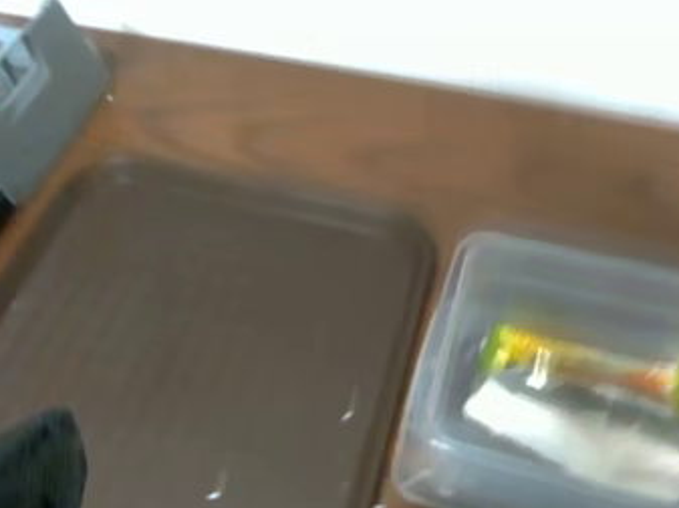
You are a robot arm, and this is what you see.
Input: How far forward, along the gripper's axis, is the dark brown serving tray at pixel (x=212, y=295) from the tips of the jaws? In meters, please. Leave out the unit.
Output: 0.338
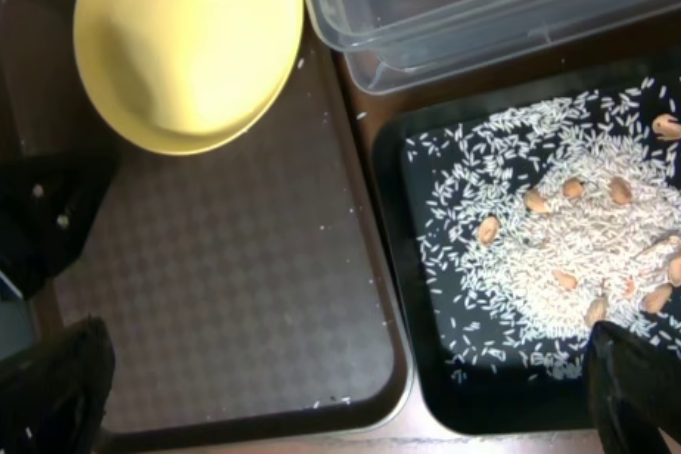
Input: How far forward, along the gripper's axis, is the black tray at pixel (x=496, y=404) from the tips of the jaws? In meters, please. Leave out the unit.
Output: 0.140
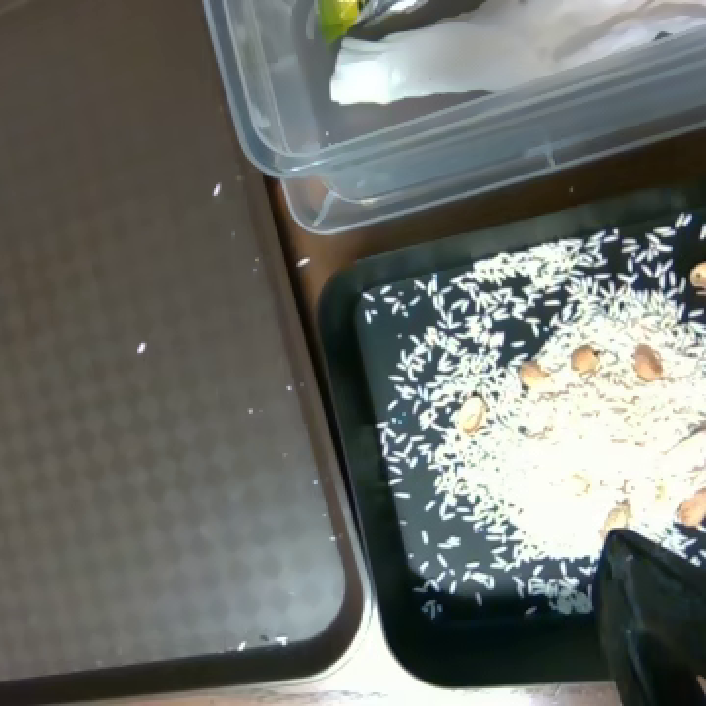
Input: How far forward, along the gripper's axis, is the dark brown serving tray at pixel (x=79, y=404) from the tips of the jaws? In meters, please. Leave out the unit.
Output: 0.240
